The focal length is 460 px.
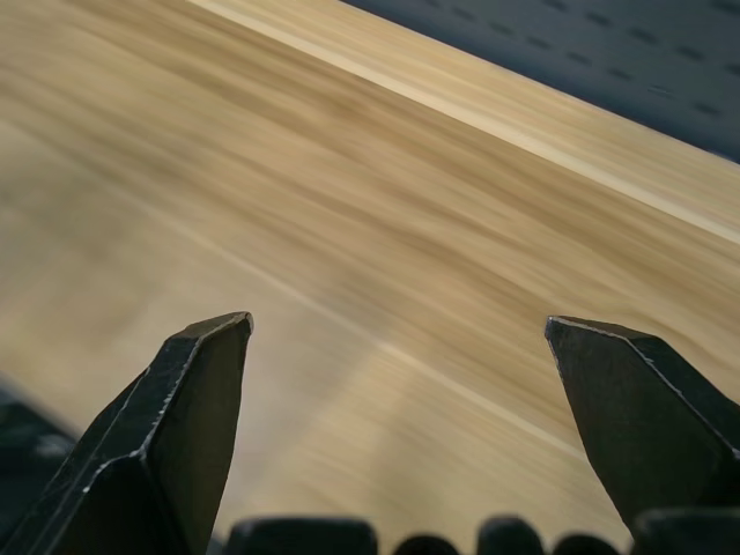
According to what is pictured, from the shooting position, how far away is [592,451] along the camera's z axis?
0.285 feet

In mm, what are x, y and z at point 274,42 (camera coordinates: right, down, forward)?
(-59, -152, 295)

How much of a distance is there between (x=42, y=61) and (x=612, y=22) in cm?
33.4

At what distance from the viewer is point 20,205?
231mm

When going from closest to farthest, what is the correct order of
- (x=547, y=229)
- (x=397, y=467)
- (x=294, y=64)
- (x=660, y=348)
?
(x=660, y=348), (x=397, y=467), (x=547, y=229), (x=294, y=64)

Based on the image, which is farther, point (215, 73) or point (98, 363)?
point (215, 73)

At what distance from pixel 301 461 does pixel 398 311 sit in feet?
0.25

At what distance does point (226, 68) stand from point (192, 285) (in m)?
0.15

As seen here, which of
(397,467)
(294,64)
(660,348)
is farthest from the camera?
(294,64)

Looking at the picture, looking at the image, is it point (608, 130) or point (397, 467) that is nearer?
point (397, 467)

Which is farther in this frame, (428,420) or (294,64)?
(294,64)

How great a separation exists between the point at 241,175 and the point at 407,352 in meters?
0.13

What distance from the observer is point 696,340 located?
214 millimetres

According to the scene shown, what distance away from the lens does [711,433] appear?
6.1 cm

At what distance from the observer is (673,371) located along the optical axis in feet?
0.23

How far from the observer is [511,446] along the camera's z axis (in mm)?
189

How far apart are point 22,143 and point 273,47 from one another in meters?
0.16

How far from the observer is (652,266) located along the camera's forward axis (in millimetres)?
231

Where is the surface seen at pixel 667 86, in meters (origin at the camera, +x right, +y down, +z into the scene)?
(0.167, -0.105, 0.249)

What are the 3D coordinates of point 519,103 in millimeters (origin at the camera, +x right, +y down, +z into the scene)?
(94, -106, 279)

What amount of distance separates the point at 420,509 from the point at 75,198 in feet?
0.73

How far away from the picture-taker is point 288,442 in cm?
18.5

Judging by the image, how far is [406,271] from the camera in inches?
8.75
